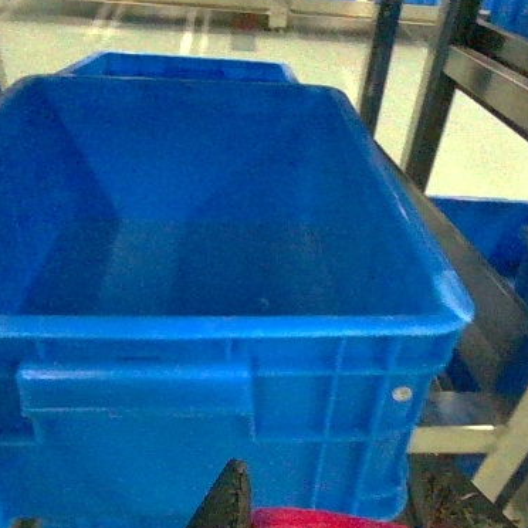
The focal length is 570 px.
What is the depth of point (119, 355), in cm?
25.3
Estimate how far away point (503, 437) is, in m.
0.472
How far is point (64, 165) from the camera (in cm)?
61.3
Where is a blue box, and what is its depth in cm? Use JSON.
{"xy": [107, 64], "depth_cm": 93.2}
